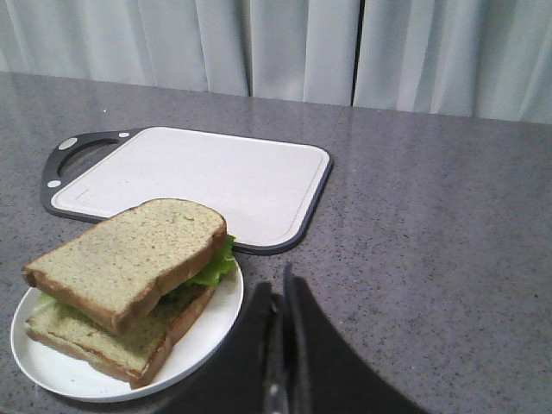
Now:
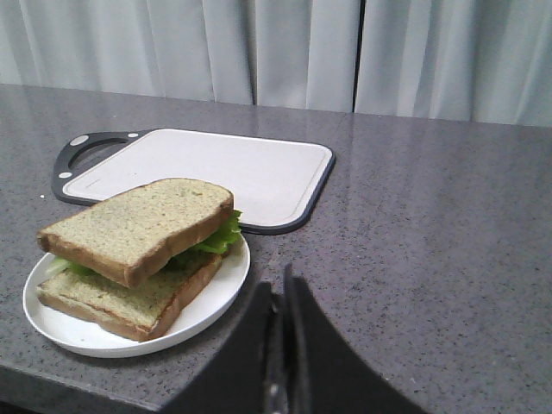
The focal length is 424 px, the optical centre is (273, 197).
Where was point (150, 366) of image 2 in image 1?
[141, 410]
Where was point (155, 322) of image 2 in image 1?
[146, 365]
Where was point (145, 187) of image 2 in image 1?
[135, 210]
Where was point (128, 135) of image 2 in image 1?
[119, 135]
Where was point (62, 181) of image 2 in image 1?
[51, 191]
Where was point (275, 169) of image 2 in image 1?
[271, 176]
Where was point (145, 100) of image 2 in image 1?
[136, 90]
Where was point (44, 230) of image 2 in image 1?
[29, 265]
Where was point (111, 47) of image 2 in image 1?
[100, 34]
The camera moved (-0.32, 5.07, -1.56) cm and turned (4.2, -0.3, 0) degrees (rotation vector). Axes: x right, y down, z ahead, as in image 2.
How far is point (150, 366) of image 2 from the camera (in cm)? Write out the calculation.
Same point in image 1: (141, 410)
Lens distortion: small
Corrected for the turn = (141, 410) rotated by (-4.2, 0.3, 0) degrees = (138, 450)
Disparity in y = 450 - 366 = 84 px
Pixels from centre = 450 - 197 = 253 px
Depth = (focal length · move down - pixels from centre · move ahead) / disparity = (424 · 5.07 - 253 · (-1.56)) / 84 = (2149.68 - (-394.68)) / 84 = 2544.36 / 84 = 30.3 cm
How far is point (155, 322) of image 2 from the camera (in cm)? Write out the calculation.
Same point in image 1: (146, 365)
Lens distortion: small
Corrected for the turn = (146, 365) rotated by (-4.2, 0.3, 0) degrees = (144, 402)
Disparity in y = 402 - 322 = 80 px
Pixels from centre = 402 - 197 = 205 px
Depth = (focal length · move down - pixels from centre · move ahead) / disparity = (424 · 5.07 - 205 · (-1.56)) / 80 = (2149.68 - (-319.8)) / 80 = 2469.48 / 80 = 30.9 cm
